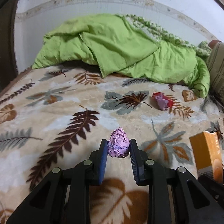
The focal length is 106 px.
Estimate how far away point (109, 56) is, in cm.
39.0
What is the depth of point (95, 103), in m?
0.28
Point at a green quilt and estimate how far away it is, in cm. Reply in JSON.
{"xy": [119, 48], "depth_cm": 37.5}
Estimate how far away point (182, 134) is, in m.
0.25
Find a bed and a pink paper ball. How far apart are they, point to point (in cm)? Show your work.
Bed: at (32, 120), depth ≈ 19.9 cm
Pink paper ball: at (118, 145), depth ≈ 10.9 cm
Gap in the image plane ≈ 21.4 cm
Depth gap = 19.9 - 10.9 = 9.0 cm
Distance = √(gap in the image plane² + depth gap²) = √(21.4² + 9.0²) = 23.2 cm
